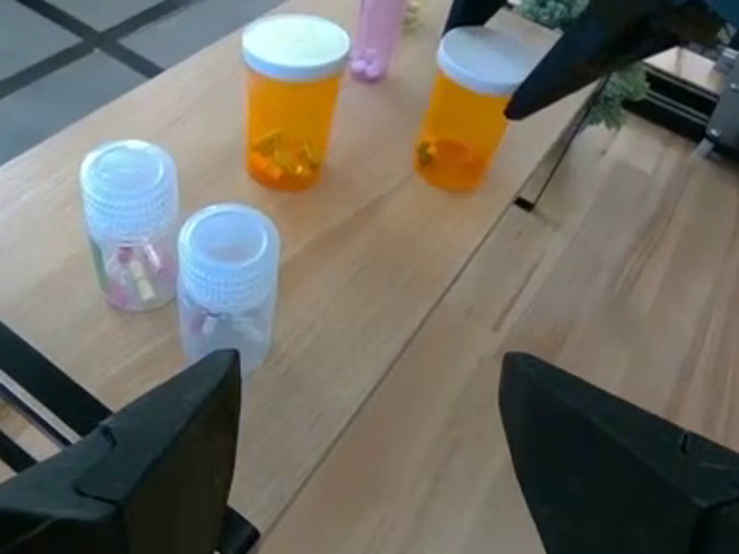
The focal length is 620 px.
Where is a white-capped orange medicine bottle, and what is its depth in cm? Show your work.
Location: (466, 107)
Endpoints: (429, 181), (499, 31)
Apparent span = √((499 − 429)² + (181 − 31)²) = 166 px
Actual span ≈ 7.8 cm
Distance = focal length × actual span / apparent span = 620 × 7.8 / 166 = 29.1 cm
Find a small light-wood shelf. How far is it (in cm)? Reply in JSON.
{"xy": [342, 289], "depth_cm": 26.9}
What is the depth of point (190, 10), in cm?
230.1
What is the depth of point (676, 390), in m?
0.440
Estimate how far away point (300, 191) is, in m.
0.303
